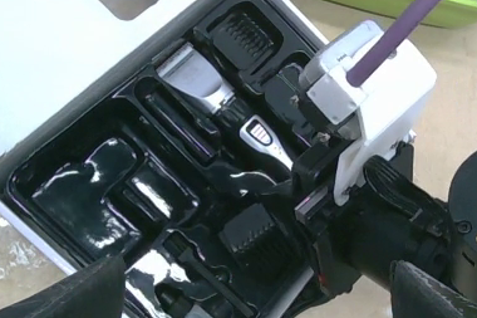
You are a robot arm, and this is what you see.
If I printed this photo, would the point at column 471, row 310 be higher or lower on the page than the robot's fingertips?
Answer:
lower
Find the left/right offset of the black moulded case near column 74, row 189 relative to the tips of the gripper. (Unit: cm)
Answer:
left: 14.7
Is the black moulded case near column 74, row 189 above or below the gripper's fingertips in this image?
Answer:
above
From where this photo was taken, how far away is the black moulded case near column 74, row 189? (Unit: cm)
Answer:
36.5
